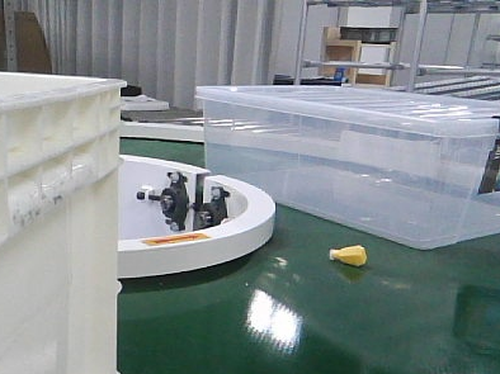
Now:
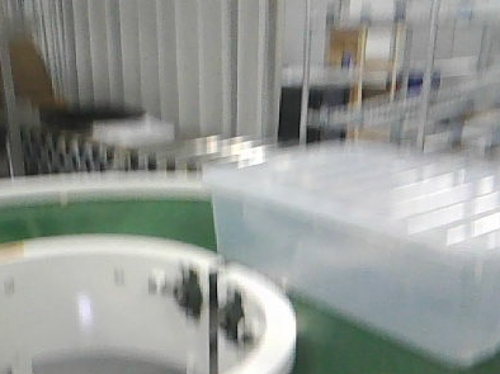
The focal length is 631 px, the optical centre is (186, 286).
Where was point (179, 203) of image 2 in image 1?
[170, 143]
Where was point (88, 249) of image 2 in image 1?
hidden
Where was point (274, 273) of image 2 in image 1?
[258, 183]
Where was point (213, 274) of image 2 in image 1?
[201, 174]
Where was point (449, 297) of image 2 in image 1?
[419, 179]
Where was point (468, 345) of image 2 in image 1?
[432, 231]
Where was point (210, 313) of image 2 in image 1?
[194, 213]
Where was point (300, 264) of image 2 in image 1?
[282, 171]
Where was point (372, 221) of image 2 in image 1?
[353, 114]
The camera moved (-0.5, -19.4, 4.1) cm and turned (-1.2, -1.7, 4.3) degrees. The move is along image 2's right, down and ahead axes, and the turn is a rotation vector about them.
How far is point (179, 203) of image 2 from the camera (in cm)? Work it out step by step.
Match in image 1: (170, 143)
Lens distortion: small
Corrected for the turn = (170, 143) rotated by (1.2, 1.7, -4.3) degrees = (177, 130)
Shift in y = 130 - 203 = -73 px
Pixels from centre = 130 - 286 = -156 px
Depth = (focal length × move down - pixels from centre × move ahead) / shift = (631 × (-19.4) - (-156) × 4.1) / (-73) = (-12241.4 - (-639.6)) / (-73) = -11601.8 / (-73) = 158.9 cm
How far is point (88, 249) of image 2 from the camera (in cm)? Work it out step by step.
Match in image 1: hidden, so can't triangulate
Depth by eye ≈ 118.2 cm
